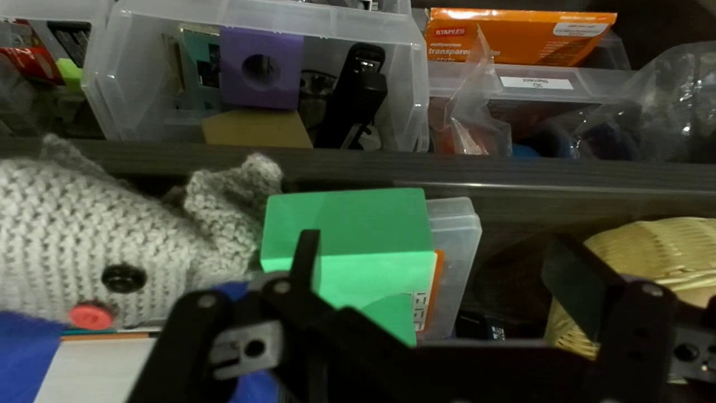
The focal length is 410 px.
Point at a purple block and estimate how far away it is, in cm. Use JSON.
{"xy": [261, 97], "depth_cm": 41.3}
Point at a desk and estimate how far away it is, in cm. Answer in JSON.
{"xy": [559, 168], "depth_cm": 24.8}
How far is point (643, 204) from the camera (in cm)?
25.3
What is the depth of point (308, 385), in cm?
9.8
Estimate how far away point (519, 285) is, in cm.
33.7
